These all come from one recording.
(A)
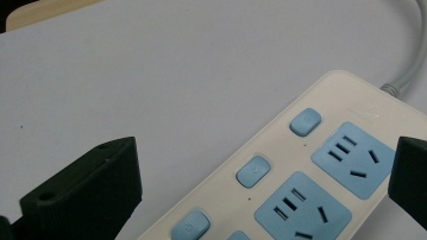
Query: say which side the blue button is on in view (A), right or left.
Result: right
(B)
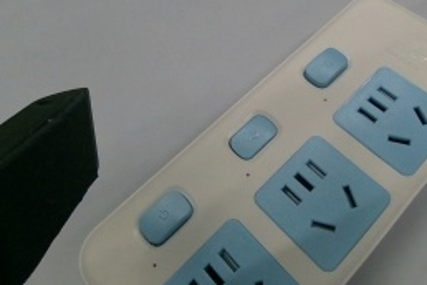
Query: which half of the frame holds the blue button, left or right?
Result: right
